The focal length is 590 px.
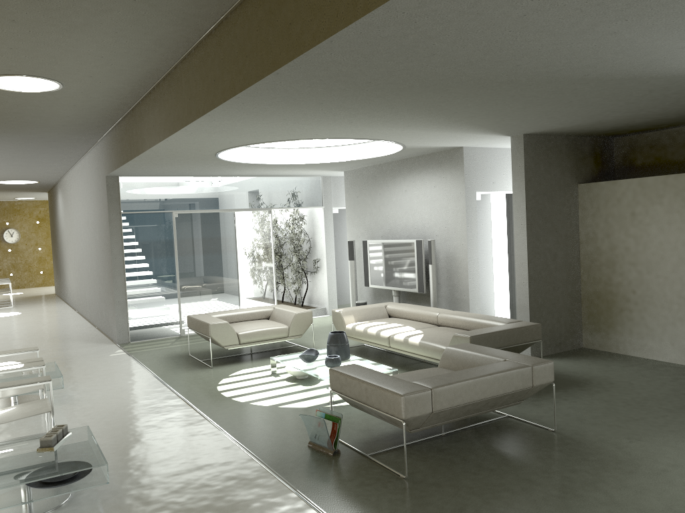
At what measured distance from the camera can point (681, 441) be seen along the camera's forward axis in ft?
14.3

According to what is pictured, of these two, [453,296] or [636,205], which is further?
[453,296]

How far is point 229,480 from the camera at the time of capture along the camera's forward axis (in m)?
4.08

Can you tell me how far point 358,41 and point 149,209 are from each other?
7.34 metres

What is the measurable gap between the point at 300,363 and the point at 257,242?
4.39 m

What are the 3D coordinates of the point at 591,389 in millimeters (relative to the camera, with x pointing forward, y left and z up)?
(5801, -2430, -1298)

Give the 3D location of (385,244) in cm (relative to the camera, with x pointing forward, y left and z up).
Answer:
(927, -67, 19)

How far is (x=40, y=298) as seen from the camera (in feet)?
59.2

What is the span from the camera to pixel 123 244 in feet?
31.3

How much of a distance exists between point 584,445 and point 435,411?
4.06 ft

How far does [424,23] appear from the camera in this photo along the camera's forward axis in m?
2.96

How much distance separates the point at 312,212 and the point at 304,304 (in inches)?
77.5

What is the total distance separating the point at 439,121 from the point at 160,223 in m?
5.67

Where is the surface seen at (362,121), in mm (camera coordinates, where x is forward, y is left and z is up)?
(5641, -194, 1288)

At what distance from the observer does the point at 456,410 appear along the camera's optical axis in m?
4.22

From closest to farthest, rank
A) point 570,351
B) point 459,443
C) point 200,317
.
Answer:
point 459,443 < point 570,351 < point 200,317

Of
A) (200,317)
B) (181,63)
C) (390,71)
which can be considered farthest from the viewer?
(200,317)

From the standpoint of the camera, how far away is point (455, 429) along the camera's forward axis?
482 cm

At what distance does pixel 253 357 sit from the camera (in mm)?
8022

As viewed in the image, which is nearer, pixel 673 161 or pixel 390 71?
pixel 390 71

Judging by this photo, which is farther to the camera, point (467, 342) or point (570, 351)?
point (570, 351)

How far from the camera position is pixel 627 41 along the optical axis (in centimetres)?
344

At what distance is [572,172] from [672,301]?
1963 millimetres
